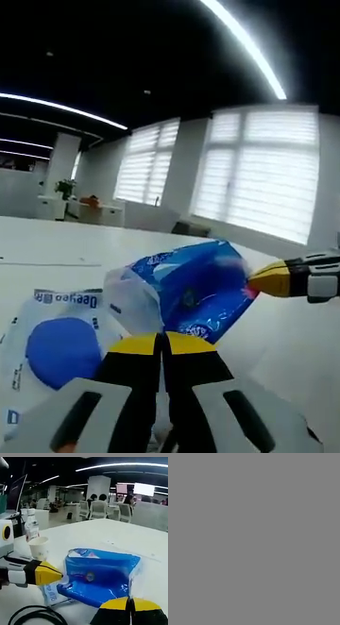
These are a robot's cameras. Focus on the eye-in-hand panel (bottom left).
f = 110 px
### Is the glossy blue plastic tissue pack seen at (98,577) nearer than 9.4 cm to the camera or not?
No

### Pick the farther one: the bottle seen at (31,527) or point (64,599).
The bottle seen at (31,527)

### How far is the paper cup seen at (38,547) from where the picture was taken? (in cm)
32.7 cm

